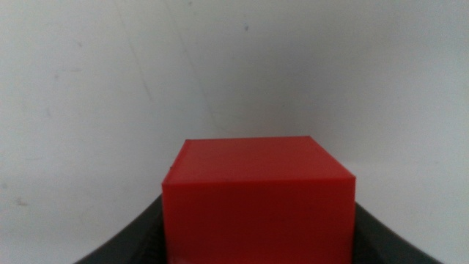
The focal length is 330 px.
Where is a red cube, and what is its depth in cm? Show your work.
Location: (259, 191)
Endpoints: (163, 200), (354, 200)
Size in pixels = 354 − 163 = 191 px
Physical size ≈ 5.1 cm
Distance = focal length × physical size / size in pixels = 330 × 5.1 / 191 = 8.8 cm
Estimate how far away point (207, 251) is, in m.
0.09
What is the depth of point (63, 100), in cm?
16.5
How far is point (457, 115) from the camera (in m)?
0.17
